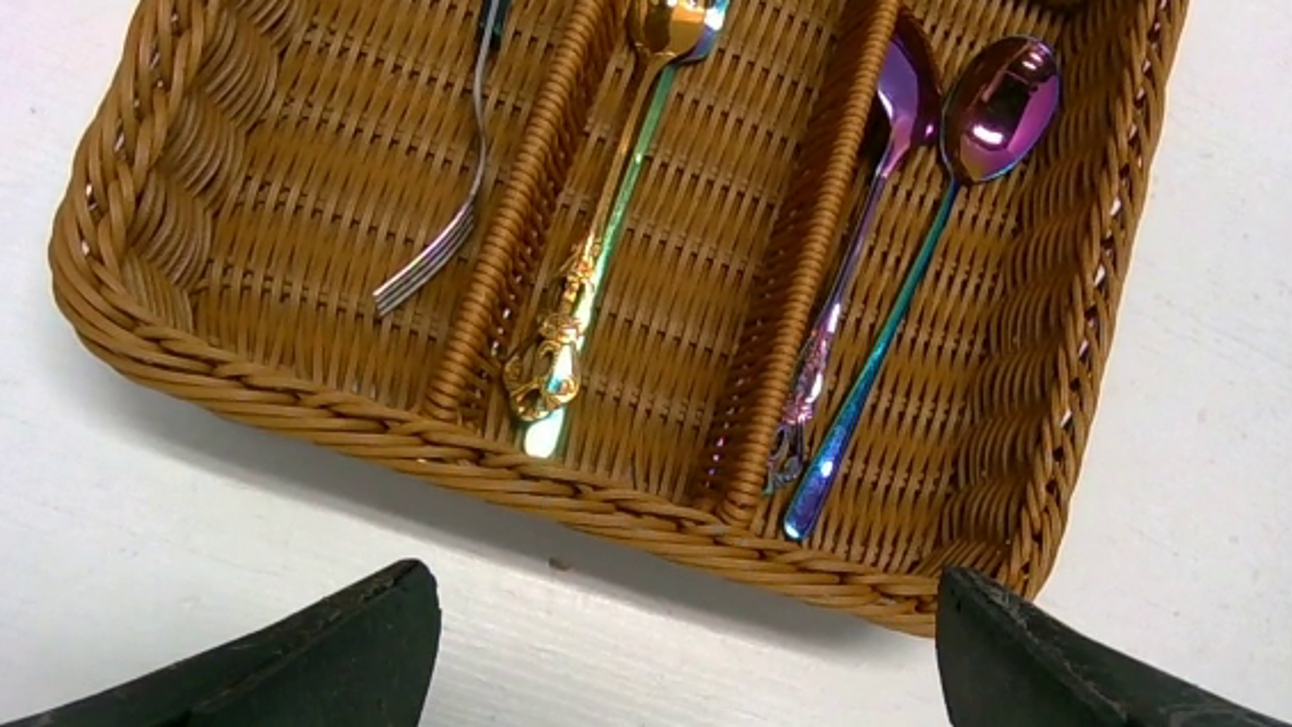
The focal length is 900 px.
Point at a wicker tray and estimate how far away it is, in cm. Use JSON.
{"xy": [277, 149], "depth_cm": 28.4}
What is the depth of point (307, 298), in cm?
28.4
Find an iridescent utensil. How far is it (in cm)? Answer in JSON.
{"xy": [1002, 97], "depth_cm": 32.6}
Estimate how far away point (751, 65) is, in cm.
33.0
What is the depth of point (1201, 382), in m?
0.380
